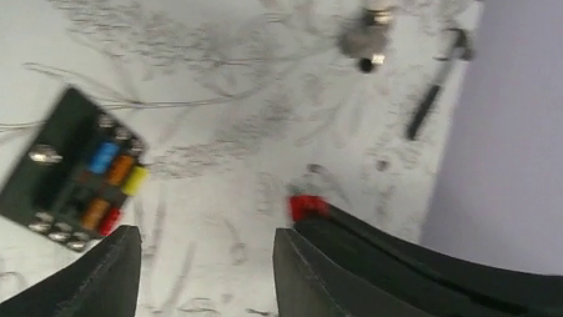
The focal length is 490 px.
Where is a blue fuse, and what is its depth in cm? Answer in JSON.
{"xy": [104, 156], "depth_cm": 28.6}
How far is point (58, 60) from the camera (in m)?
0.284
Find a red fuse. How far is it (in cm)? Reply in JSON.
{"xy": [112, 214], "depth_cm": 30.5}
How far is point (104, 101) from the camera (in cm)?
31.0
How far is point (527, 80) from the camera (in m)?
0.626
